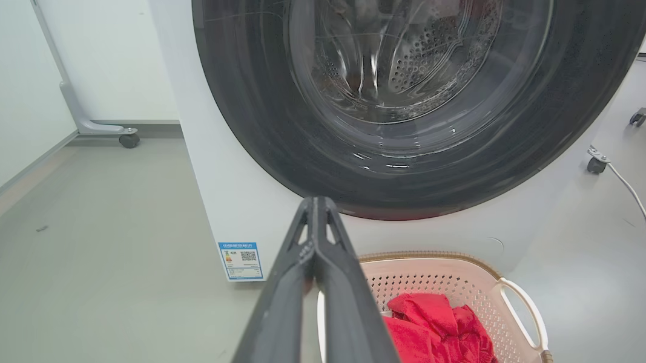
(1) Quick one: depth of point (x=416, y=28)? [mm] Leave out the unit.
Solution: 378
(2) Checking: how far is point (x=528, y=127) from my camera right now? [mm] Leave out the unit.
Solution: 398
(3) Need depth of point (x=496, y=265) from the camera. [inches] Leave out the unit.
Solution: 23.8
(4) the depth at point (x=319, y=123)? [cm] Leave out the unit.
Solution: 39.4
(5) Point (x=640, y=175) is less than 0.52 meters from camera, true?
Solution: No.
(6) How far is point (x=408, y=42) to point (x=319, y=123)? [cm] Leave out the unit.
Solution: 15.3
